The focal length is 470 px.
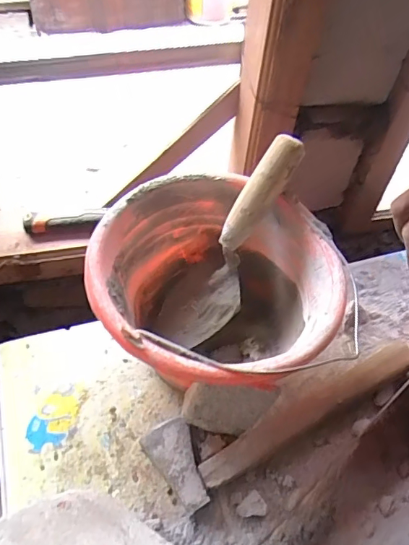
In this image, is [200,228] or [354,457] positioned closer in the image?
[354,457]

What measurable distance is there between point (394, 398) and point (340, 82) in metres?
0.377

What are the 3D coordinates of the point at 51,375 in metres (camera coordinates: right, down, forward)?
(-0.175, 0.118, 0.547)

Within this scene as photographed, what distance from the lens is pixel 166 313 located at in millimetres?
569

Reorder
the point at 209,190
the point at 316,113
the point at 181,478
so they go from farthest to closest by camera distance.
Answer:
the point at 316,113 > the point at 209,190 > the point at 181,478

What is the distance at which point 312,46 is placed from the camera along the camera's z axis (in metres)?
0.497

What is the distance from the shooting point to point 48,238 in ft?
2.239

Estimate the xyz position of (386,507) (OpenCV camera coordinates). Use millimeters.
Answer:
(188, 243, 482)

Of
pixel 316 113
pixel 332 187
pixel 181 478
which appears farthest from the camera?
pixel 332 187

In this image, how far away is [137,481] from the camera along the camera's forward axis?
48.9 centimetres

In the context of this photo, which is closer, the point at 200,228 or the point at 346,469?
the point at 346,469

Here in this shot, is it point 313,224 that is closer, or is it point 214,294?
point 313,224

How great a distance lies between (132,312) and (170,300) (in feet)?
0.156

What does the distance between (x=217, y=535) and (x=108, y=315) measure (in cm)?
24.2

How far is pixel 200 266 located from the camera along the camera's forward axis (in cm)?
58.0

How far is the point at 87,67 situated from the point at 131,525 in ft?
1.622

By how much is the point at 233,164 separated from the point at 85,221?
231 mm

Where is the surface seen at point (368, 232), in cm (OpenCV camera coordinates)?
(27.8, -6.8, 78.9)

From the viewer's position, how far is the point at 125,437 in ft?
1.681

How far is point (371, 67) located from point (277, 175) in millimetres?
212

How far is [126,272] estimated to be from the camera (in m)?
0.528

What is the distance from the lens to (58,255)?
26.96 inches

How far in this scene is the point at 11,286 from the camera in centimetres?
71.3
